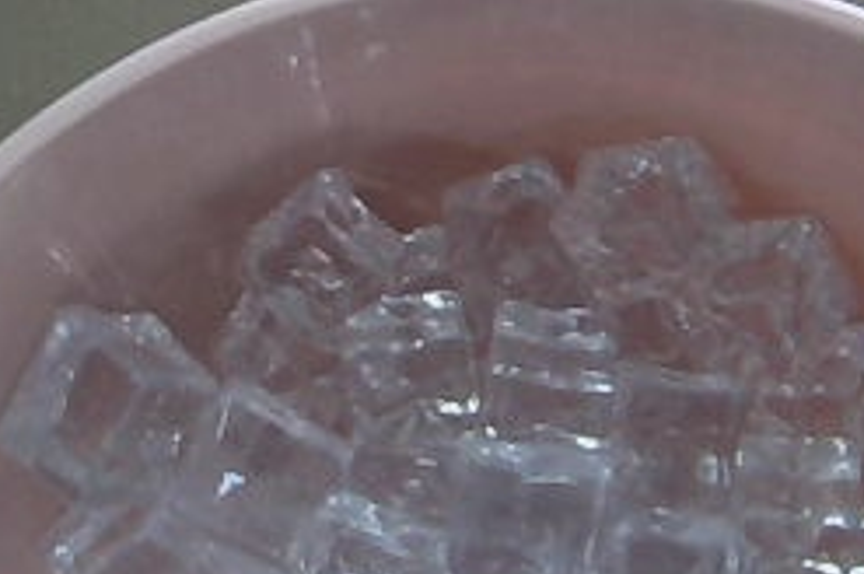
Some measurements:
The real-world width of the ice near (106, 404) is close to 0.03 metres.
